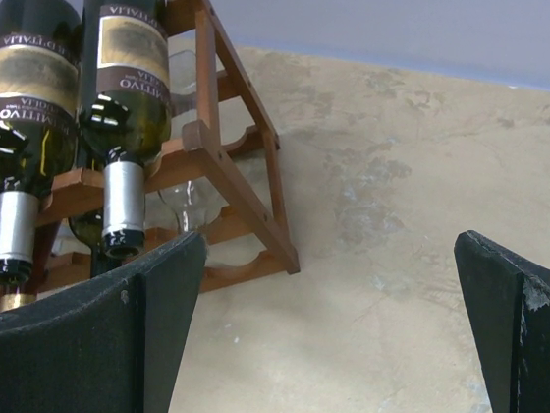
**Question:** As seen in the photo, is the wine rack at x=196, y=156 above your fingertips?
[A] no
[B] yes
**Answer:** B

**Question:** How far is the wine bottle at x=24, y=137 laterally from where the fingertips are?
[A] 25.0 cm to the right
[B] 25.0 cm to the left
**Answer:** B

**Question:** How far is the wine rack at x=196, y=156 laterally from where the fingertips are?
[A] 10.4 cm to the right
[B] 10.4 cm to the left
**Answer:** B

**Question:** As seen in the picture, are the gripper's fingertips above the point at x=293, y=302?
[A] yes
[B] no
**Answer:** A

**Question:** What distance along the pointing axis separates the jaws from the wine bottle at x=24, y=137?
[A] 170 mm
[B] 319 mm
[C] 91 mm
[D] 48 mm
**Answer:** A

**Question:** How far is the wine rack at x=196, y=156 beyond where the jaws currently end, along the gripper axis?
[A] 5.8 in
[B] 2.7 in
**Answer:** A

